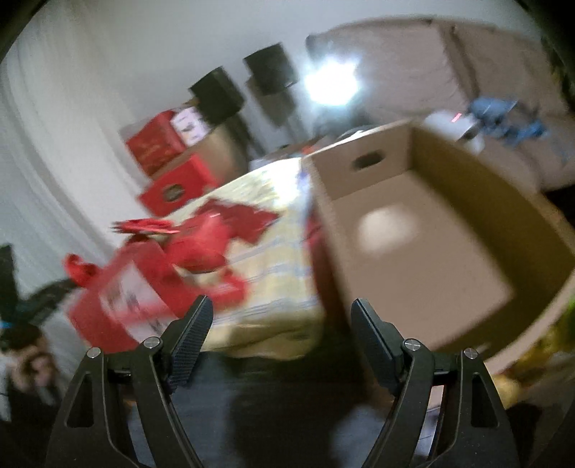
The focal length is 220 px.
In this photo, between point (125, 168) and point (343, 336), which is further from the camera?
point (125, 168)

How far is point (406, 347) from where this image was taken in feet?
0.229

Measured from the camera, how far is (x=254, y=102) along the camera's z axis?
3.375 ft

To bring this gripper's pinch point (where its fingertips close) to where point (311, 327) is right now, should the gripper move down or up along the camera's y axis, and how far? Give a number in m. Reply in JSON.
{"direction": "down", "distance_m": 0.052}

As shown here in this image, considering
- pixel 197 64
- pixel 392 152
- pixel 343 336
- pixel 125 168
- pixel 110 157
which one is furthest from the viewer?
pixel 197 64

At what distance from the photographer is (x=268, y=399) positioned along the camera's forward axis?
159 millimetres

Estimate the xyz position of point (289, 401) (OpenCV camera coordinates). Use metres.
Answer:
(0.006, 0.140, 0.152)

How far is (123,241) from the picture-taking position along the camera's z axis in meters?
0.640

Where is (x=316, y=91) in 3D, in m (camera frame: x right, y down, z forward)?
(0.102, -0.444, 0.558)

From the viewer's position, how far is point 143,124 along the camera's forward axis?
3.051 feet

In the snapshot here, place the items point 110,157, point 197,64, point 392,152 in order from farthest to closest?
point 197,64
point 110,157
point 392,152

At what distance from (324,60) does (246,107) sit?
49.6cm

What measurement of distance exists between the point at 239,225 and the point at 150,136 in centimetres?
73.4

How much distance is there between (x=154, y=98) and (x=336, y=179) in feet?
4.019

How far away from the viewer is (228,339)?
22.0 centimetres

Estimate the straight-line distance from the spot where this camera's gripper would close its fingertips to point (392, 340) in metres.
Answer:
0.070

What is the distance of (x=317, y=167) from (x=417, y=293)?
0.267 metres

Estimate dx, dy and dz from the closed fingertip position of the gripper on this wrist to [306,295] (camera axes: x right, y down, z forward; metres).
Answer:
(0.026, 0.027, 0.113)

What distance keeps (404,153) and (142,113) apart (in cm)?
129.3

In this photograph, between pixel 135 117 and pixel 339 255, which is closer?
pixel 339 255

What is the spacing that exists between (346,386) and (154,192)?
950 mm

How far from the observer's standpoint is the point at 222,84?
0.707m

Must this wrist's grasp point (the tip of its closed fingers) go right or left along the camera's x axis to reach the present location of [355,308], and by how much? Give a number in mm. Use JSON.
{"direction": "right", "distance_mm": 37}

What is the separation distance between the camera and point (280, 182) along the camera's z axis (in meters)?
0.411

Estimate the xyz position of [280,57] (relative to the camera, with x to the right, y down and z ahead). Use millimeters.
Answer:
(-8, -791, 725)

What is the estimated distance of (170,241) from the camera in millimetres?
306

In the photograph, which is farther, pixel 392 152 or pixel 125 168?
pixel 125 168
